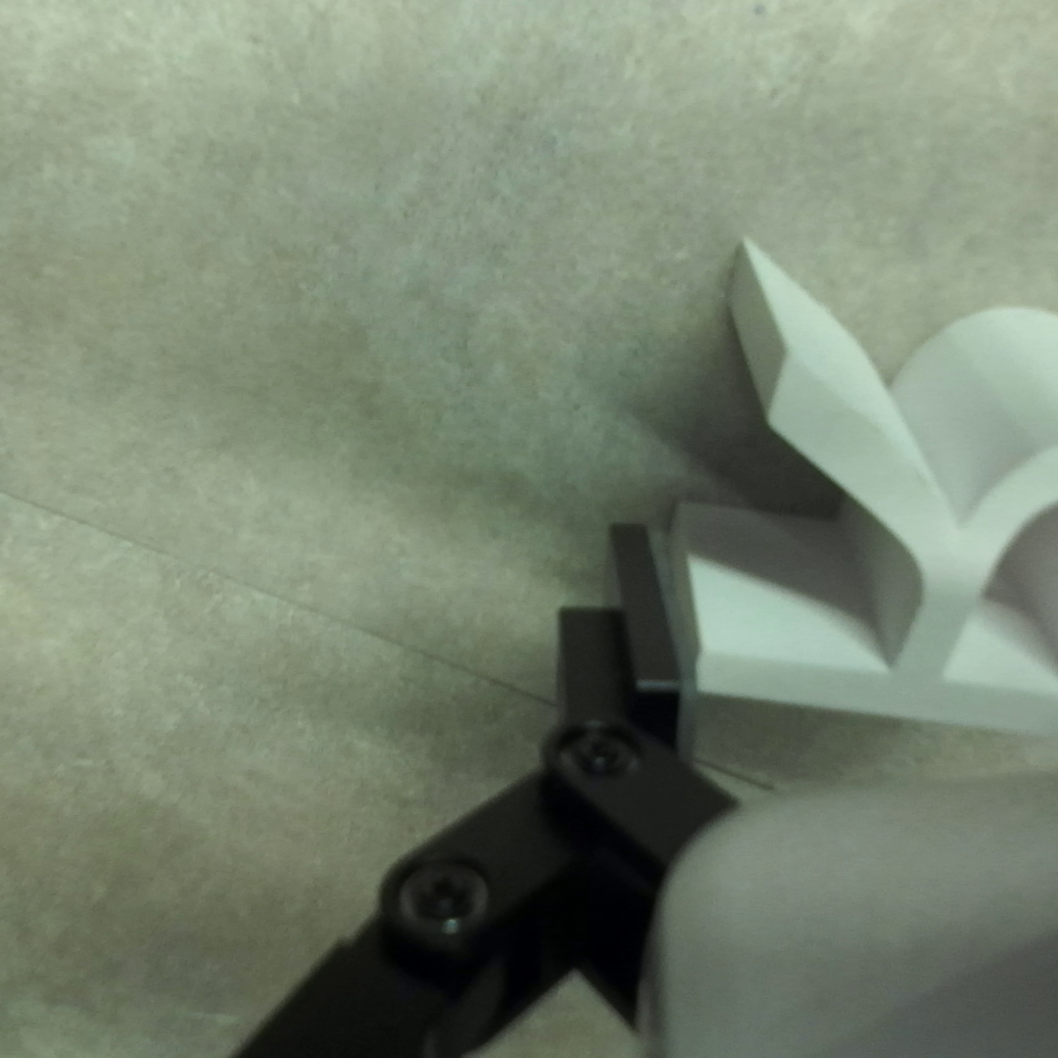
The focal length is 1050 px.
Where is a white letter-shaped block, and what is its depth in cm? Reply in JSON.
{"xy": [969, 534], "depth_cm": 13.7}
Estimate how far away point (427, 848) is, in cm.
10.2
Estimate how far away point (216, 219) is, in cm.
16.2
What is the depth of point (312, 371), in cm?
17.6
